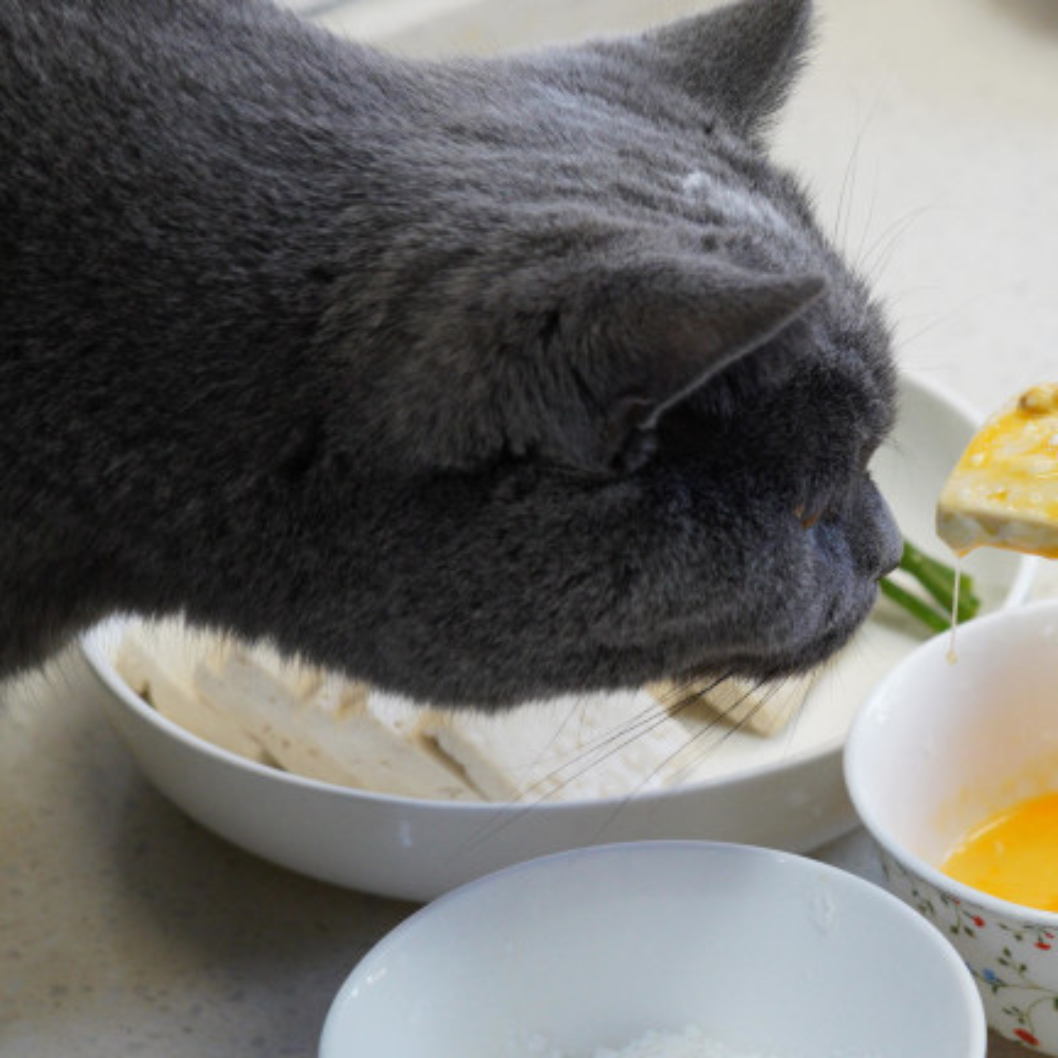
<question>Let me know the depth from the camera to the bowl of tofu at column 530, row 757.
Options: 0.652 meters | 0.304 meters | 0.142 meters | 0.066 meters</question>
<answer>0.652 meters</answer>
